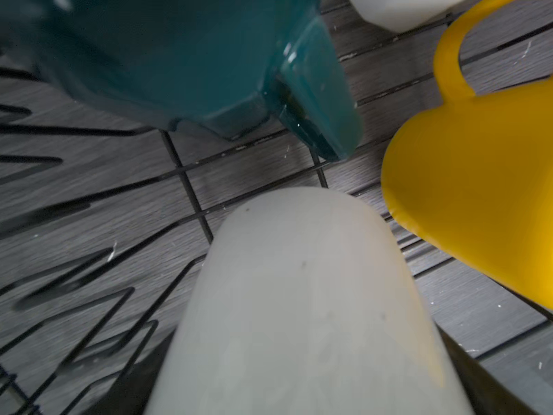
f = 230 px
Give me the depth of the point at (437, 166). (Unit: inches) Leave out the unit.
3.8

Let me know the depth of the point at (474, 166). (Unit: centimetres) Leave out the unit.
7.8

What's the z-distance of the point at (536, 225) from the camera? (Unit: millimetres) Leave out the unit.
60

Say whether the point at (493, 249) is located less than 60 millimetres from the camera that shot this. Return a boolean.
False

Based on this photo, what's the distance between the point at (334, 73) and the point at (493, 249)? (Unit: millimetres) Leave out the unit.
81

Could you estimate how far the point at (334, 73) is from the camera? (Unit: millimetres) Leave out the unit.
62

